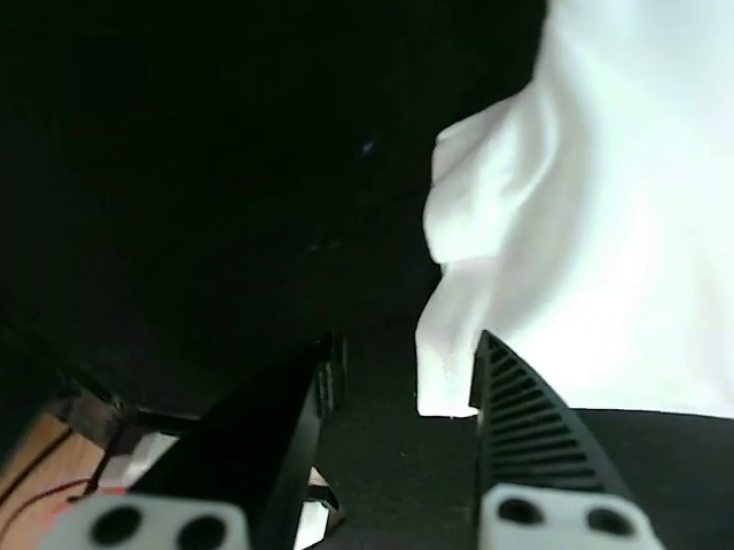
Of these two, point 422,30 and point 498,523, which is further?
point 422,30

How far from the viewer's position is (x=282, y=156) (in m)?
0.129

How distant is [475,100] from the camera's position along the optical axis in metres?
0.113

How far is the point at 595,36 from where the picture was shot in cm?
10.0

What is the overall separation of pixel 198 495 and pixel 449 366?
10.2cm

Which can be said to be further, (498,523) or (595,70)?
(595,70)

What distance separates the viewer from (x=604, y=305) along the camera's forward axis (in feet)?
0.475

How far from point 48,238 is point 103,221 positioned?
0.075ft

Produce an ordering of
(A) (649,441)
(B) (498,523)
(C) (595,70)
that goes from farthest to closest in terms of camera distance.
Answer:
(A) (649,441), (C) (595,70), (B) (498,523)

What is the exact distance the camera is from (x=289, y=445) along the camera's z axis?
9.2 cm

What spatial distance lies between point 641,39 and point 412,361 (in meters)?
0.112

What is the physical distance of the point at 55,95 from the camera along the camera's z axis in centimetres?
12.6

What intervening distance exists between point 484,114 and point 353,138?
0.031 metres

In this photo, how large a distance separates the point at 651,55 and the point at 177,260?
134 mm

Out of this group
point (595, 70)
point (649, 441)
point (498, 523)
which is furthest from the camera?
point (649, 441)

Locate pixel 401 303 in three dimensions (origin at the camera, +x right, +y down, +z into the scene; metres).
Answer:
(0.005, 0.008, 0.156)

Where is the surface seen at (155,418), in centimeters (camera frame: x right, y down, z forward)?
(-9.8, 6.1, 22.2)

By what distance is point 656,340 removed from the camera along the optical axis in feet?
0.500

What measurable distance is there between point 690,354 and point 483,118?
9.8 centimetres

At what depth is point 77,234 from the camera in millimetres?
156

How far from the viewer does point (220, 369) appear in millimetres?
192

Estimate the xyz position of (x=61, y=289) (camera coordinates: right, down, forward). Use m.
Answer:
(-0.108, 0.005, 0.173)

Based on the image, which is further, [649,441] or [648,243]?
[649,441]
